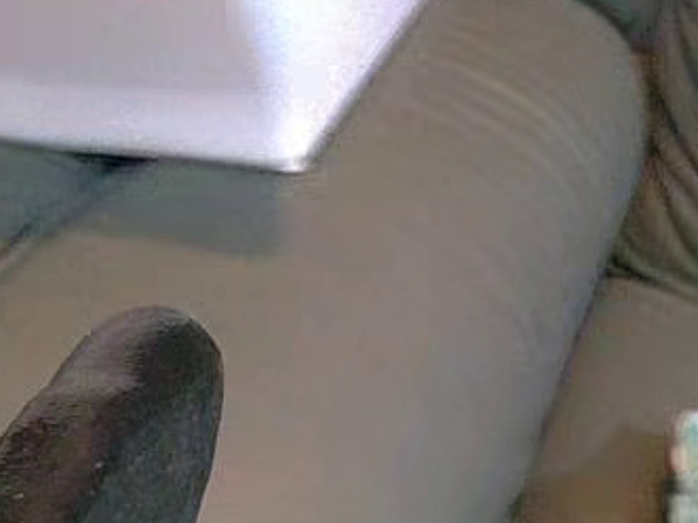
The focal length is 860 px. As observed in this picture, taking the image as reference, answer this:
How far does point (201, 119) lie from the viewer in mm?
420

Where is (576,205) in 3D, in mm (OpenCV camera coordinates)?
(124, -30, 459)

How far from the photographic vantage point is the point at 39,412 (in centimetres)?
7.7

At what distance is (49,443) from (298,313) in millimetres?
275

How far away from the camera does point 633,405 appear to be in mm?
513

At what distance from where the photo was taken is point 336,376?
0.331m

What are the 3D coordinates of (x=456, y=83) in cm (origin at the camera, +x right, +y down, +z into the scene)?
(6.1, -10.0, 48.4)

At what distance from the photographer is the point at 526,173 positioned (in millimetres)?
444

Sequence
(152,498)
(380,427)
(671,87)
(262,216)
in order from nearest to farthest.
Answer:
(152,498)
(380,427)
(262,216)
(671,87)

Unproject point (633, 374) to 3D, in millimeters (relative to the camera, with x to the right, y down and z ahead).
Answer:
(182, 73, 533)

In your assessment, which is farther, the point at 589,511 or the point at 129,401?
the point at 589,511

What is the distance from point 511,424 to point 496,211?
10.7 cm

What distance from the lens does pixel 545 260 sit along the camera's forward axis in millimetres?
423

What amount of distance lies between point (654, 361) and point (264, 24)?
0.337 m

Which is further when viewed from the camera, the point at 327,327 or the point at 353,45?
the point at 353,45

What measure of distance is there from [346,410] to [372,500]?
0.035 m

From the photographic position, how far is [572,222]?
451 millimetres

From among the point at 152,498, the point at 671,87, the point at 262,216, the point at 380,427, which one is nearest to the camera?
the point at 152,498

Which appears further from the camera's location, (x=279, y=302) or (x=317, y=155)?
(x=317, y=155)

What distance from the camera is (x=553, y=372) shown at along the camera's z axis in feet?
1.360

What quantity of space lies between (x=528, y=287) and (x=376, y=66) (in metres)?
0.158

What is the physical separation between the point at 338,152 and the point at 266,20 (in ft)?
0.269

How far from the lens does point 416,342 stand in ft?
1.163
